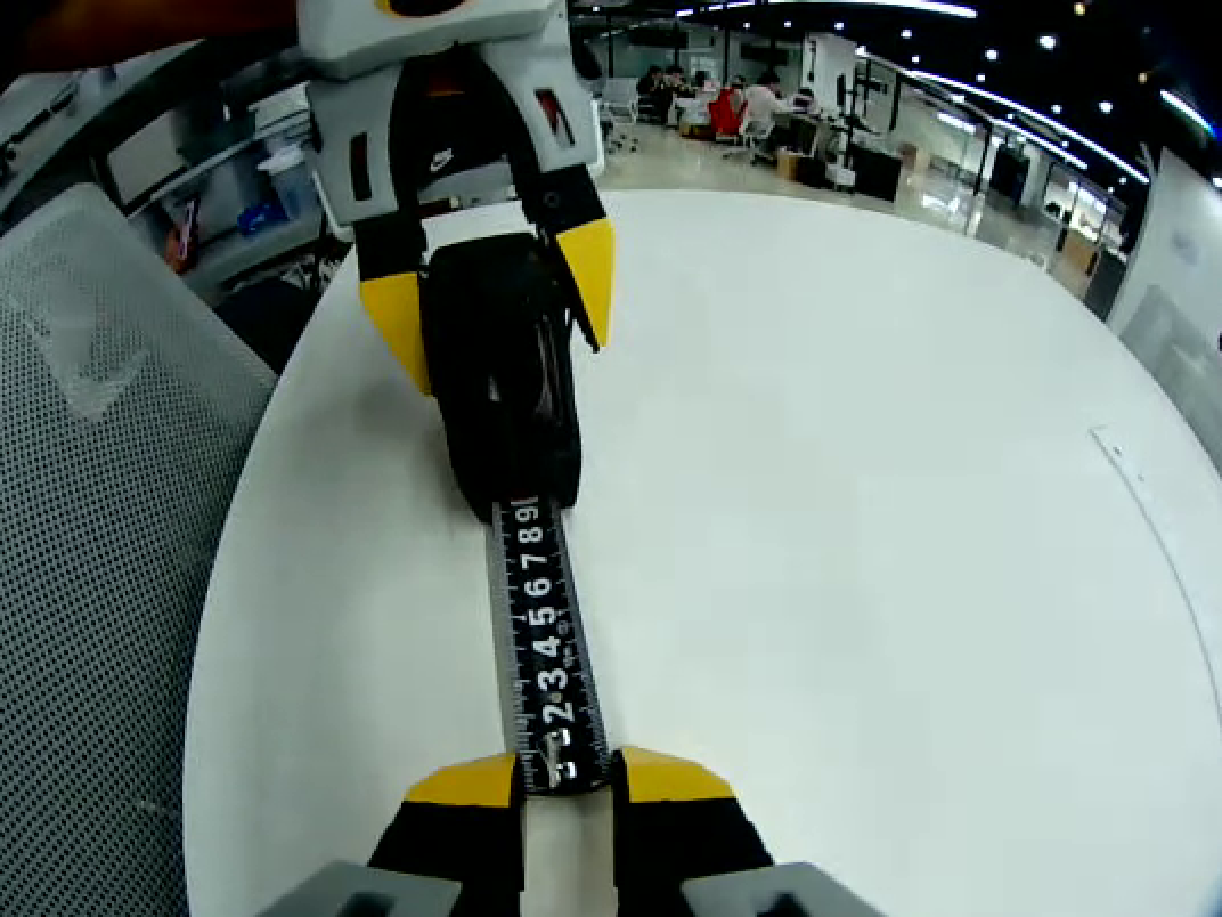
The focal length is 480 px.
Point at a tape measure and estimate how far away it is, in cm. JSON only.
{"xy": [561, 749], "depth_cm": 11.6}
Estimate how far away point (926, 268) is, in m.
0.353
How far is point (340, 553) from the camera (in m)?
0.172
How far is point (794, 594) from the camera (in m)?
0.153
